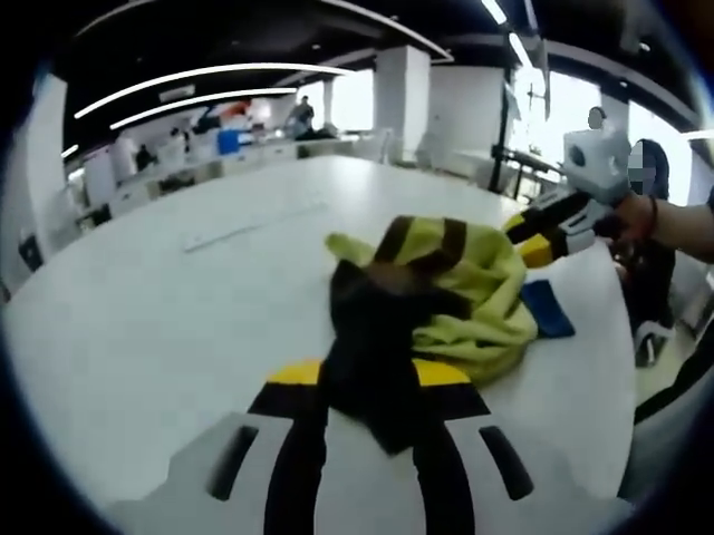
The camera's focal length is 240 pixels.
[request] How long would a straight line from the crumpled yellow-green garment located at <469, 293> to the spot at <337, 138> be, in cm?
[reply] 295.4 cm
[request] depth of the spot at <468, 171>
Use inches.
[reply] 161.1 in
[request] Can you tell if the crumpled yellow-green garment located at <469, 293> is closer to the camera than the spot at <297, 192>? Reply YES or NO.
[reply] YES
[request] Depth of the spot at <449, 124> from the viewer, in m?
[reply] 3.941 m
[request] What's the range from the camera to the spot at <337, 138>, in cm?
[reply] 264.0 cm
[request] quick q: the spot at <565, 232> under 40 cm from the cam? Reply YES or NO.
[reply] YES
